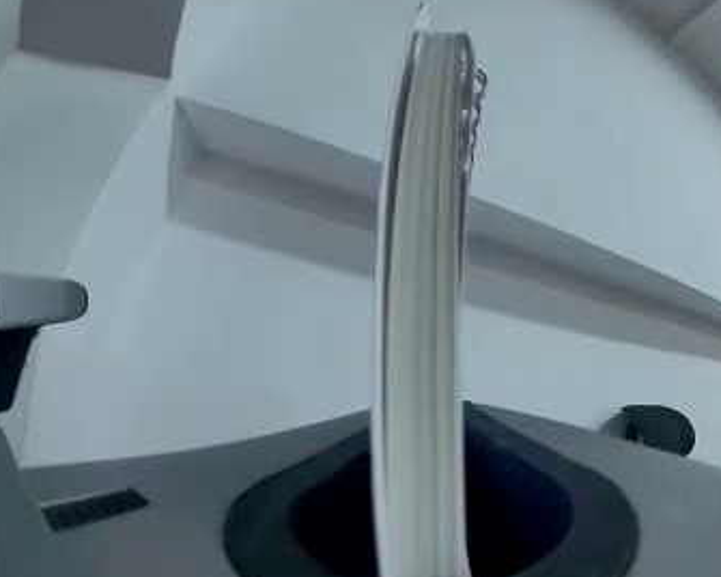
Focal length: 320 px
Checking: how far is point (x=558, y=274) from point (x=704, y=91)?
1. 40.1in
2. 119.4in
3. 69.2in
3
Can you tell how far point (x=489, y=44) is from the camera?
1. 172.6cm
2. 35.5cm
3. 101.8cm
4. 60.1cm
4
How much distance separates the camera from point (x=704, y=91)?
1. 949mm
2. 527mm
1
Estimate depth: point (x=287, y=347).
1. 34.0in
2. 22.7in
2
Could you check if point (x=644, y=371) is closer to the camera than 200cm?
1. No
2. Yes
2
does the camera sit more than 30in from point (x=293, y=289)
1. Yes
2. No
2
